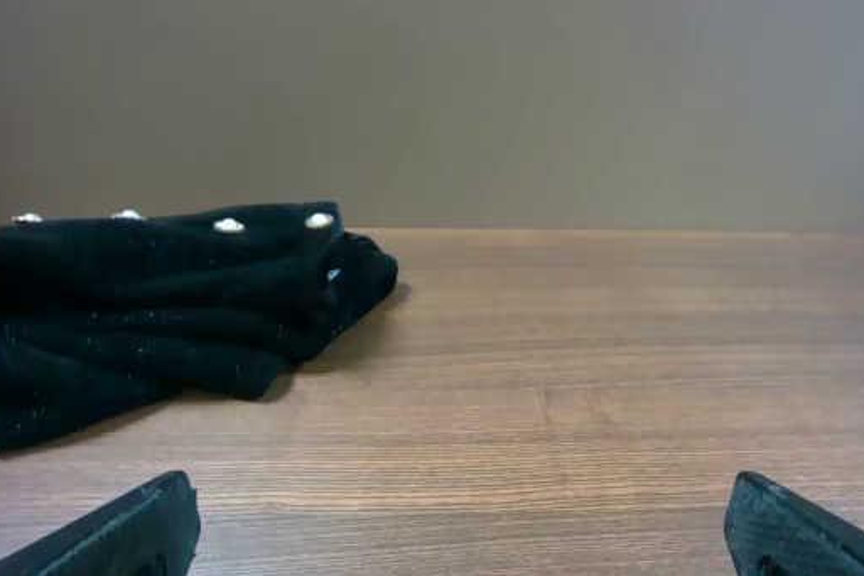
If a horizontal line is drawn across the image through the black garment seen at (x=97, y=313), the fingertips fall below it.
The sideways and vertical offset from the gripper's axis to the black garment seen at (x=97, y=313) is 232 millimeters left and 82 millimeters down.
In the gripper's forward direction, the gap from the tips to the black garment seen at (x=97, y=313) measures 233 millimeters.
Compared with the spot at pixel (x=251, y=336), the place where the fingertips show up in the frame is lower.
